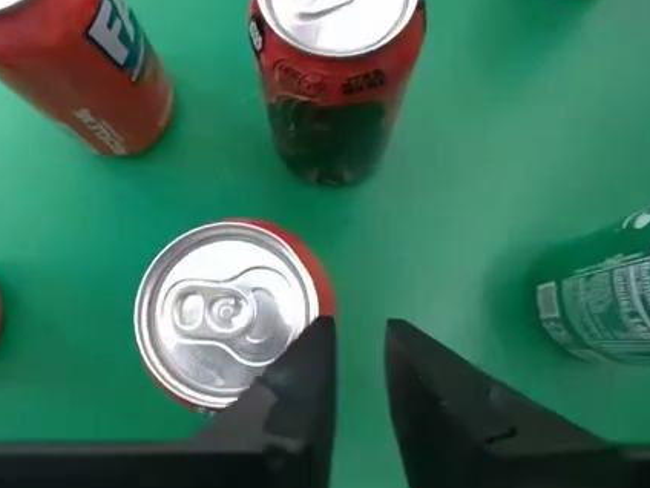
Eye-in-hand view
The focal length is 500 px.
Prompt: Give me the depth of the red can @ (x=229, y=312). Answer in centimetres. Answer in a sentence.
Response: I'd say 14.5cm.

Prompt: Please tell me the depth of pixel (x=219, y=192) as seen from the camera. Answer in centimetres. Tell me briefly.
Response: Somewhere near 27.8cm.

Prompt: From where this photo was taken, how far away is the cola can @ (x=334, y=63)? Answer in centimetres. Tell me briefly.
Response: Looks like 16.9cm.

Prompt: Which is closer: pixel (x=364, y=266), pixel (x=285, y=370)? Answer in a sentence.
Response: I'd say pixel (x=285, y=370).

Prompt: Identify the one closer to the camera: pixel (x=402, y=82) or pixel (x=19, y=273). Answer in a sentence.
Response: That would be pixel (x=402, y=82).

